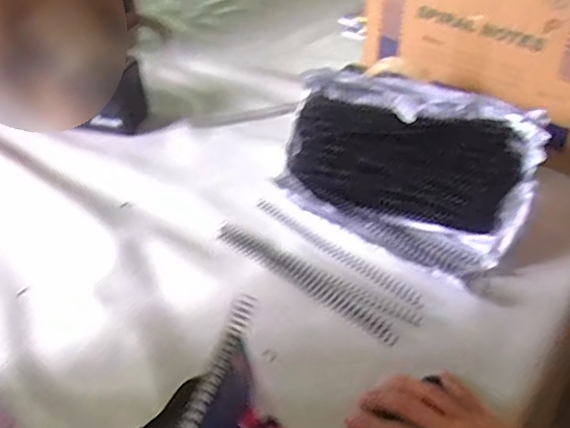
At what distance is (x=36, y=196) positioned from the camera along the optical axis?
0.67 metres

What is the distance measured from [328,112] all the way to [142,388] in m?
0.37

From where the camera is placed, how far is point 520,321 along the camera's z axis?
1.717 feet

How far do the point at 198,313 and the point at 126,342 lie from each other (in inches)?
2.80

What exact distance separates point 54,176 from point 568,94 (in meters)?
0.62

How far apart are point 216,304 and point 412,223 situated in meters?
0.23

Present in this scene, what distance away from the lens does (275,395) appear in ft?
1.58

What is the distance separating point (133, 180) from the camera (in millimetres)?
708

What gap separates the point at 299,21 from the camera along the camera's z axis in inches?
43.75

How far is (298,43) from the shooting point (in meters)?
1.02

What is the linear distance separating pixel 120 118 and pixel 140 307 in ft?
1.08

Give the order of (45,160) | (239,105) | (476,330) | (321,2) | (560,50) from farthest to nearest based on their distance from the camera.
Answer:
(321,2), (239,105), (45,160), (560,50), (476,330)

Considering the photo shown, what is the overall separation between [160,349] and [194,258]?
110mm

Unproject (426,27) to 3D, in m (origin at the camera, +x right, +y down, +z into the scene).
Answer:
(0.179, -0.237, 0.717)

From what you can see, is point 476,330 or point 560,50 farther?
point 560,50

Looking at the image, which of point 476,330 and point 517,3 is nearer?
point 476,330

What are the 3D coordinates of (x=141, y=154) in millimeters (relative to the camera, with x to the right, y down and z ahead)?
(-193, -79, 755)

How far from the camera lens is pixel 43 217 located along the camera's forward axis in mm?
647

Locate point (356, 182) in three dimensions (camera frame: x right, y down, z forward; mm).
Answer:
(79, -35, 624)

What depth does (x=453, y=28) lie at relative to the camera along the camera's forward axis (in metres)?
0.69

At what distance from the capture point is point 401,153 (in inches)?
23.79

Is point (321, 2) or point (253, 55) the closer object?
point (253, 55)

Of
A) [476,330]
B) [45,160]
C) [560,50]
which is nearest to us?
[476,330]
